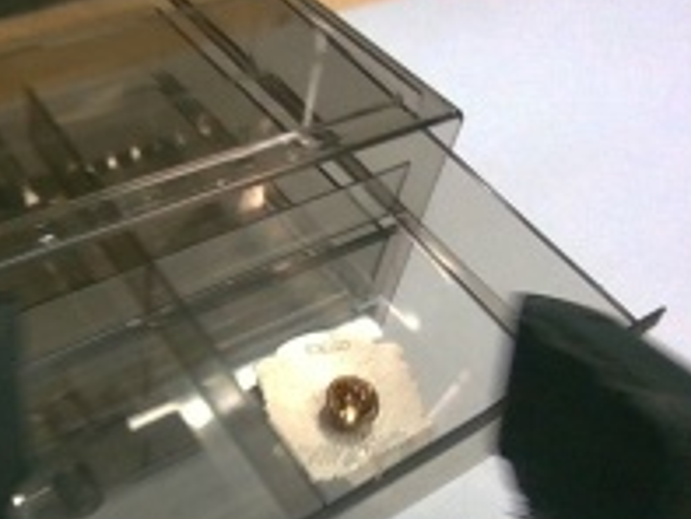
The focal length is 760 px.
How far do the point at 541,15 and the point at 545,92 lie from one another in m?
0.075

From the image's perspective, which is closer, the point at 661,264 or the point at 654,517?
the point at 654,517

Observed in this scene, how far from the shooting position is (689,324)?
0.310 m

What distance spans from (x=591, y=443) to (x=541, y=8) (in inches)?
16.35

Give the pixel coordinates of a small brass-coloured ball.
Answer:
[352,401]

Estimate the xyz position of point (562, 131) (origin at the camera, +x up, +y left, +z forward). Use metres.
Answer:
(0.058, -0.097, 0.383)

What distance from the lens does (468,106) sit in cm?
38.3

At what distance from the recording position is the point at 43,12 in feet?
0.758

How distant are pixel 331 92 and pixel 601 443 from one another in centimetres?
14.0

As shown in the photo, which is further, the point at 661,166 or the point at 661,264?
the point at 661,166

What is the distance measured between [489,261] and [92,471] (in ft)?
0.376

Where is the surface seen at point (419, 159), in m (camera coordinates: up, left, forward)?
(0.023, -0.016, 0.189)

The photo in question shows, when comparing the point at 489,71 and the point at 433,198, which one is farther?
the point at 489,71

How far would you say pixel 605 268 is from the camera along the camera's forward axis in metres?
0.322

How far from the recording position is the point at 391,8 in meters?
0.434

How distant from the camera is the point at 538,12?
459 mm

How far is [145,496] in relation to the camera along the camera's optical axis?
0.697ft

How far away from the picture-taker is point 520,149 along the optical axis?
0.367 meters
